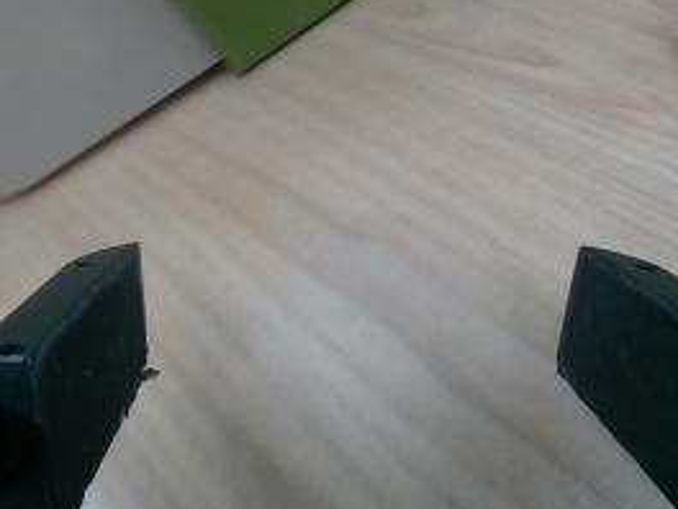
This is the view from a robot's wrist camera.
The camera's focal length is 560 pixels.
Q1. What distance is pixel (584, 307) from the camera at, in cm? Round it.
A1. 9 centimeters

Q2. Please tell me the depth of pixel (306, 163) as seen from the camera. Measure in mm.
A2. 168 millimeters

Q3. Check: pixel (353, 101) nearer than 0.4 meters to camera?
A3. Yes

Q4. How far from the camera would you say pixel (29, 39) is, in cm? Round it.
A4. 13 centimeters

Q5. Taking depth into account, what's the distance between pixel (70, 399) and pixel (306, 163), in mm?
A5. 113 millimeters

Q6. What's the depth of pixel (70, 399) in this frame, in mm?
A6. 68 millimeters

